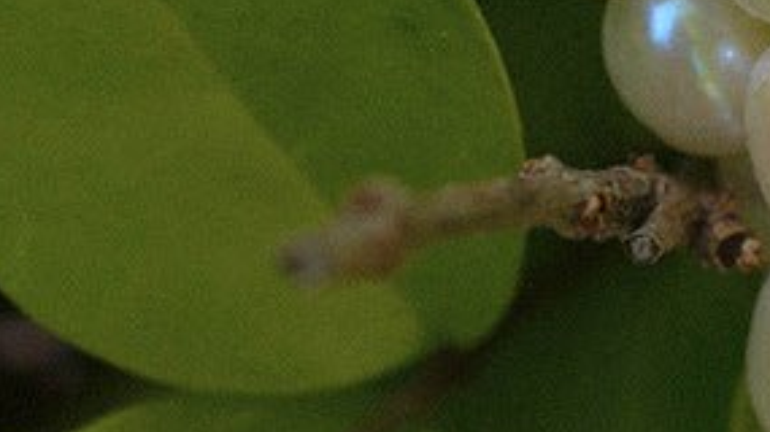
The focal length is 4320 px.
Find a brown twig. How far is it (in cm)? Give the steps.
Pixel: (528, 209)
Edges: (293, 238), (738, 209)
Size in pixels = √((738 - 293)² + (238 - 209)²) = 446 px
Actual size ≈ 1.5 cm
Depth = focal length × actual size / size in pixels = 4320 × 1.5 / 446 = 14.5 cm
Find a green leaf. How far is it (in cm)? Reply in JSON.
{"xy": [136, 14], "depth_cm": 15.2}
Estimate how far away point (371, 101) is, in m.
0.154
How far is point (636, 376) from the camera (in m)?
0.166
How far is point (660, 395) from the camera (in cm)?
16.6
